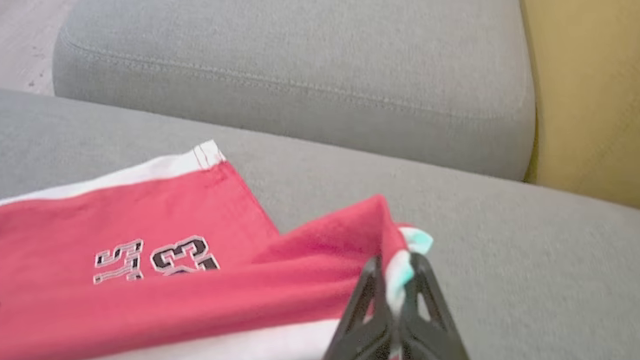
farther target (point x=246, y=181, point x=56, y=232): point x=246, y=181
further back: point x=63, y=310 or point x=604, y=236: point x=604, y=236
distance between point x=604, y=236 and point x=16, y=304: 40 cm
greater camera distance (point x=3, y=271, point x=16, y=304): point x=3, y=271
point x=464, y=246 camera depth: 30 cm
